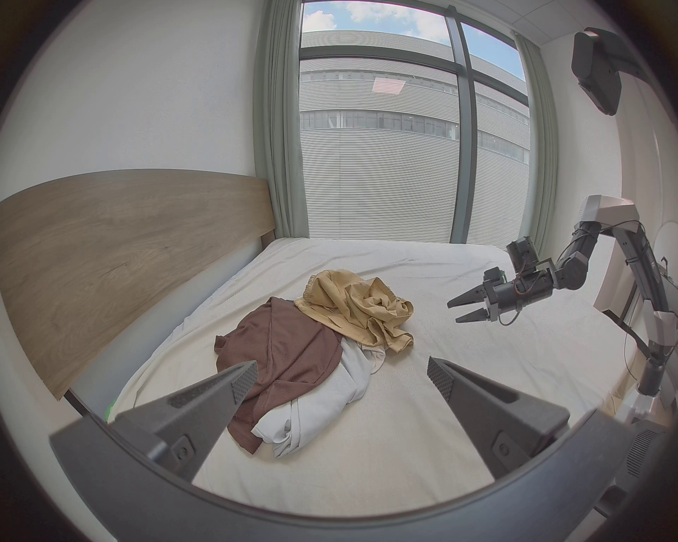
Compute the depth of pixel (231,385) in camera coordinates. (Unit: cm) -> 6.8 centimetres
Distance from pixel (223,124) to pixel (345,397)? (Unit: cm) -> 127.1 centimetres
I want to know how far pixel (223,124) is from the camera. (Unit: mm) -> 714 millimetres
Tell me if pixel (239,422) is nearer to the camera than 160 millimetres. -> no
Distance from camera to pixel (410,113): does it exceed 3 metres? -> no
